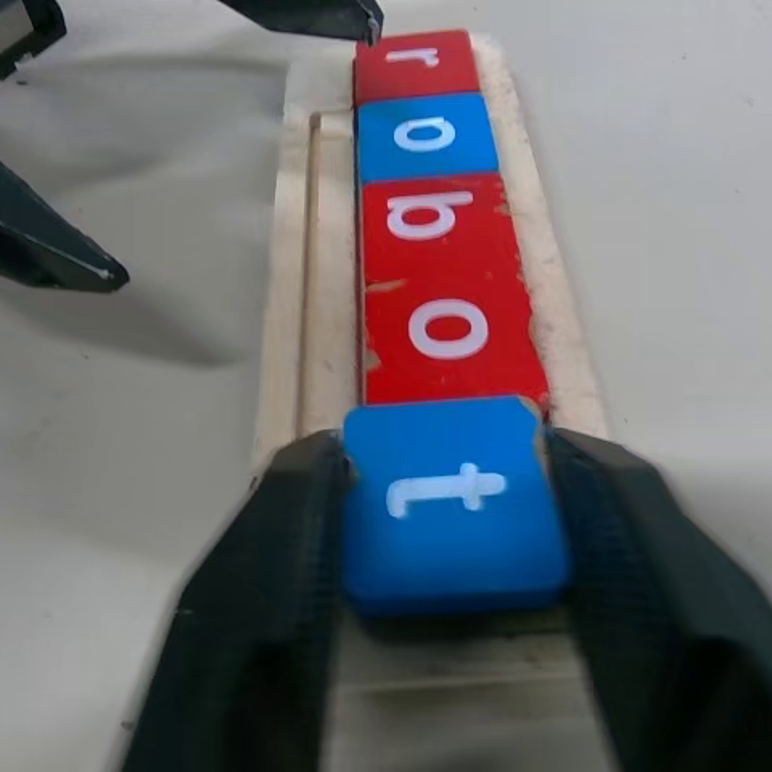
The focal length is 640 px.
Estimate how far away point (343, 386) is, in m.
0.117
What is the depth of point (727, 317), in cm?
12.3
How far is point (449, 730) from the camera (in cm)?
8.2
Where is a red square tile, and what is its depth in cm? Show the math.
Position in the image: (446, 336)
Edge pixels: (365, 341), (531, 341)
Span in the image = 531 − 365 = 166 px
True span ≈ 2.9 cm
Distance from the camera = focal length × true span ÷ span in the image = 640 × 2.9 ÷ 166 = 11.2 cm
